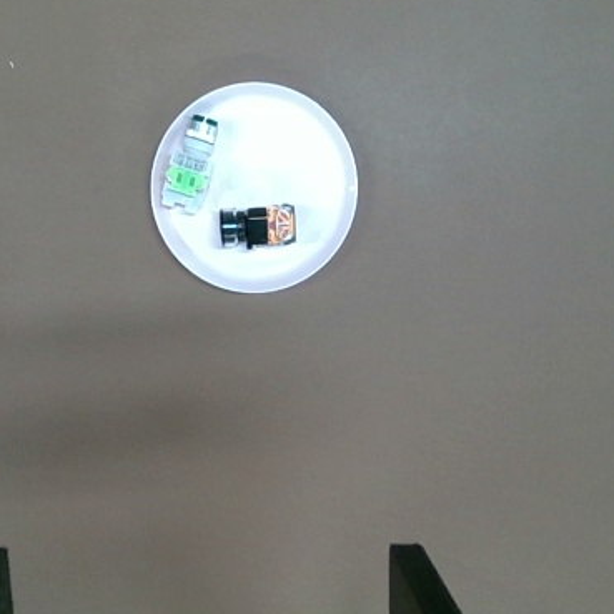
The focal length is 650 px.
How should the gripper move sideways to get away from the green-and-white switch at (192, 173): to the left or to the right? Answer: right
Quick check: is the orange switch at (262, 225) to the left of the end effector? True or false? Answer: false
